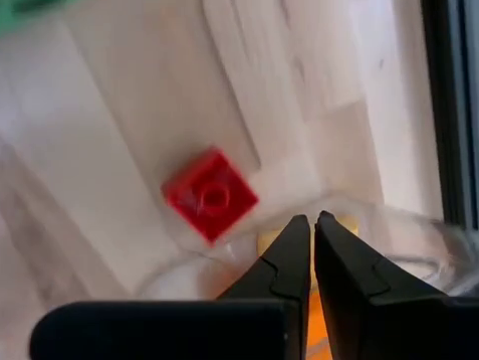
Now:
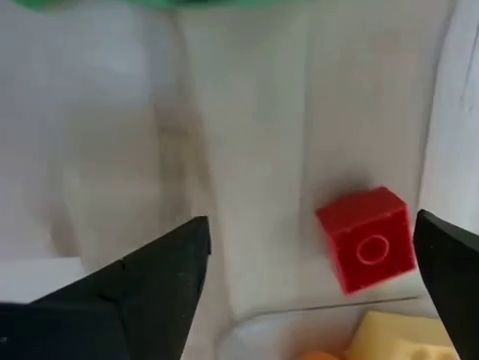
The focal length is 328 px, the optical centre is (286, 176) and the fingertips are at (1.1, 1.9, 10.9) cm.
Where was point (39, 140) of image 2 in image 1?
out of view
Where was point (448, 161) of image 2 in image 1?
[261, 104]
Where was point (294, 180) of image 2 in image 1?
[131, 169]
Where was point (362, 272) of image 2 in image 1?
[215, 221]
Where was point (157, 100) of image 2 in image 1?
out of view
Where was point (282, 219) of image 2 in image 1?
[137, 206]
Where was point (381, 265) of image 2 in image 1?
[228, 209]
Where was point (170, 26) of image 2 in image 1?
out of view
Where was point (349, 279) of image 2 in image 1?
[206, 230]
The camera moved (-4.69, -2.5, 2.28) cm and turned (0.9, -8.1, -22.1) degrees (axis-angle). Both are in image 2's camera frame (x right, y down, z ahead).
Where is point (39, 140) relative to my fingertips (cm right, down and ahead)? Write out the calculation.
Match in image 1: out of view, so can't triangulate
Estimated depth ≈ 11.0 cm
Right of the camera = (x - centre x) * depth / focal length = (39 - 286) * 11.0 / 328 = -8.3 cm
Down from the camera = (y - centre y) * depth / focal length = (140 - 176) * 11.0 / 328 = -1.2 cm
Offset = (right, down, depth) - fingertips = (-8.3, -1.2, 11.0) - (1.1, 1.9, 10.9) = (-9.4, -3.1, 0.1) cm
Between the fingers? no
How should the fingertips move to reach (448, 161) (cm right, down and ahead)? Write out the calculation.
Match in image 1: (261, 104)
Lens distortion: small
Corrected for the turn = (261, 104) rotated by (-0.9, 8.1, 22.1) degrees = (334, 114)
Parallax in x = 334 - 448 = -114 px
Pixels from centre = 334 - 286 = 48 px
Depth = (focal length * move right - pixels from centre * move ahead) / parallax = (328 * (-4.69) - 48 * 2.28) / (-114) = (-1538.32 - 109.44) / (-114) = -1647.76 / (-114) = 14.5 cm
Right of the camera = (x - centre x) * depth / focal length = (448 - 286) * 14.5 / 328 = 7.2 cm
Down from the camera = (y - centre y) * depth / focal length = (161 - 176) * 14.5 / 328 = -0.7 cm
Offset = (right, down, depth) - fingertips = (7.2, -0.7, 14.5) - (1.1, 1.9, 10.9) = (6.1, -2.6, 3.6) cm
Between the fingers? no
